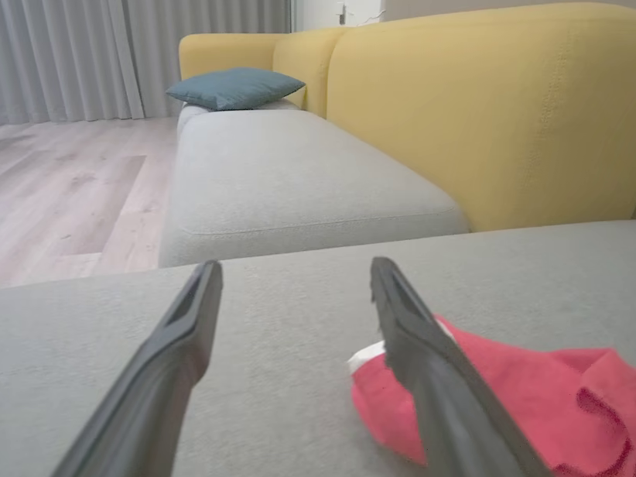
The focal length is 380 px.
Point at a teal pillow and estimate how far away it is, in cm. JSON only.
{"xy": [237, 88], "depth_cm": 162.1}
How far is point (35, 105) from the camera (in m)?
3.25
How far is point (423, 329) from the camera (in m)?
0.08
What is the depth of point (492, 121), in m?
0.68
